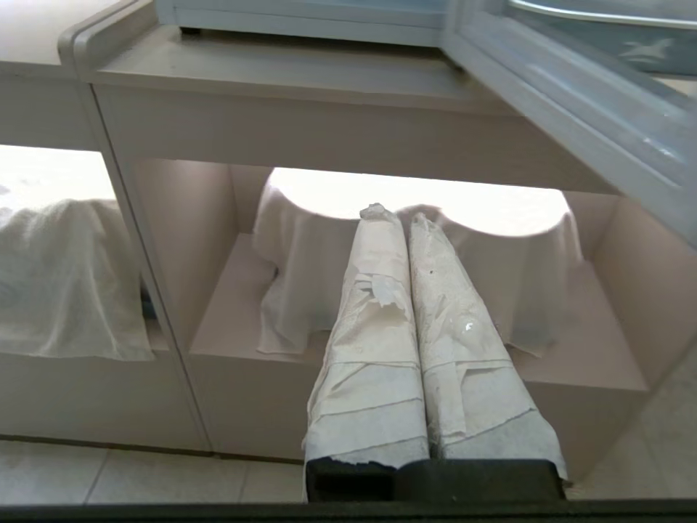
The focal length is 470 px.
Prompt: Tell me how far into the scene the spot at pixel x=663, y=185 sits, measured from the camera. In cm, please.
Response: About 27.7 centimeters

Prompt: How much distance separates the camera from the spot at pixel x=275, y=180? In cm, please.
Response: About 80.9 centimeters

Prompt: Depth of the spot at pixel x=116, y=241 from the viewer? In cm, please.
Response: About 81.8 centimeters

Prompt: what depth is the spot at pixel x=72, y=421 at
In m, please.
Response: About 1.048 meters

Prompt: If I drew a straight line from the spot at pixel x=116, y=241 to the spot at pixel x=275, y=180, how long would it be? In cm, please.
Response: About 29.2 centimeters

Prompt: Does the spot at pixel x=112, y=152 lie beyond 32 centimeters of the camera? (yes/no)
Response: Yes

